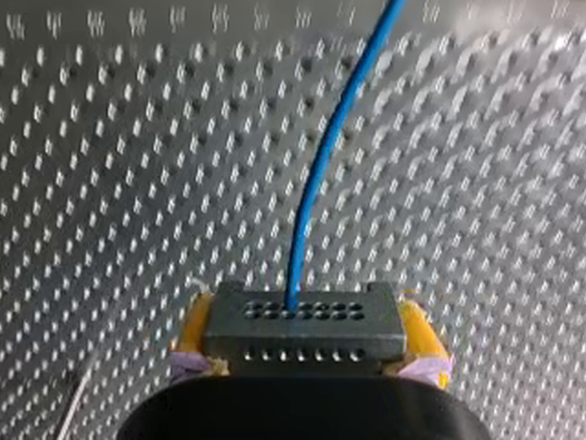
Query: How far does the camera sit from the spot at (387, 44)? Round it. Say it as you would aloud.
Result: Twenty-seven centimetres.
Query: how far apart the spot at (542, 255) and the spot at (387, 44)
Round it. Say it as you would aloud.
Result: Seventeen centimetres.
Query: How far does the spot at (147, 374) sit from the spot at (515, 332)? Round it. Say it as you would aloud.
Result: Twenty-seven centimetres.
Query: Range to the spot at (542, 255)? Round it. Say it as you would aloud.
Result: Thirty-four centimetres.
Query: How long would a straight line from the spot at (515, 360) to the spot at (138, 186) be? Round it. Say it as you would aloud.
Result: Twenty-nine centimetres.
